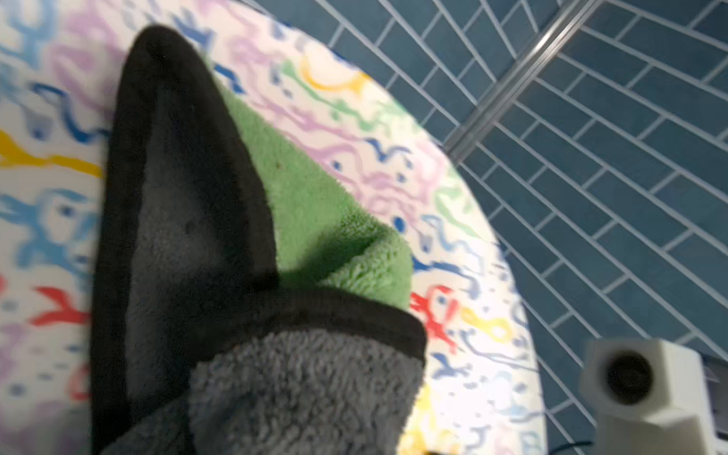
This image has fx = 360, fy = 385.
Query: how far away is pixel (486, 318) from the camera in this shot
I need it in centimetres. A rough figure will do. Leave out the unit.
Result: 15
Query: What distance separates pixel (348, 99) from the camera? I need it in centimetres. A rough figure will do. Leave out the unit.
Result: 14
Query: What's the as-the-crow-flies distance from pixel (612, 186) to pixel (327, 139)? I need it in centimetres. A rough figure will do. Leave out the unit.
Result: 60
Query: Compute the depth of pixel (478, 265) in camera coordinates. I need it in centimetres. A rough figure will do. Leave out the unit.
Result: 15
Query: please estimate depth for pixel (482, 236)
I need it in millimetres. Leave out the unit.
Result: 156
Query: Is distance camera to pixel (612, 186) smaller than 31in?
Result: Yep
